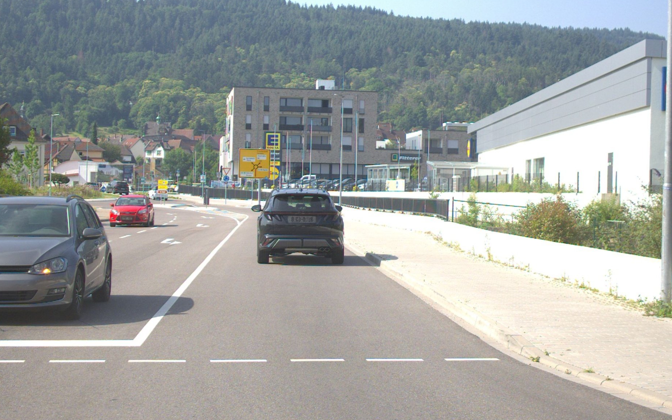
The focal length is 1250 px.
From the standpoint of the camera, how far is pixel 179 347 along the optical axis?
1211 centimetres

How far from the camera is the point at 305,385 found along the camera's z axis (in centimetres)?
969

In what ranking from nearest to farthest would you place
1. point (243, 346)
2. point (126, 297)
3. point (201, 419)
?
point (201, 419)
point (243, 346)
point (126, 297)

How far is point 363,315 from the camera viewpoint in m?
15.5

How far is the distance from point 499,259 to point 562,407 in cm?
1780

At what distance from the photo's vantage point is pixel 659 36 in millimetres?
55164

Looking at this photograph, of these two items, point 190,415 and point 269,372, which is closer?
point 190,415

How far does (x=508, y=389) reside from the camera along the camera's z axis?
9.64m

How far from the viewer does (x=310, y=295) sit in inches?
726

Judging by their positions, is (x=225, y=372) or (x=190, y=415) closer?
(x=190, y=415)

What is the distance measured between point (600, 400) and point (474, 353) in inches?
106

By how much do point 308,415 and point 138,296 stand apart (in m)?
9.94

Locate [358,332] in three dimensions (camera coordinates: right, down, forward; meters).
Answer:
(0.24, 1.32, 13.58)

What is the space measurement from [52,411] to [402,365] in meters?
3.59

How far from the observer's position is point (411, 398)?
9.21 metres

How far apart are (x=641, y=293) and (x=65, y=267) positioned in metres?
7.68

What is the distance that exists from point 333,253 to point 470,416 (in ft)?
60.0

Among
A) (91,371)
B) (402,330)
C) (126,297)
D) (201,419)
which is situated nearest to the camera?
(201,419)

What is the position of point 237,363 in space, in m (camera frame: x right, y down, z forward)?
(-0.88, 1.36, 11.07)

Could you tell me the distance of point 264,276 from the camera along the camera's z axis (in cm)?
2232

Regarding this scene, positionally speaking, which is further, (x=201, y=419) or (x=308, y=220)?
(x=308, y=220)

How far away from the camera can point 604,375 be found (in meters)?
10.4

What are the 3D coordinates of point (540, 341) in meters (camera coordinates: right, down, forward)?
(1.99, 1.27, 12.16)
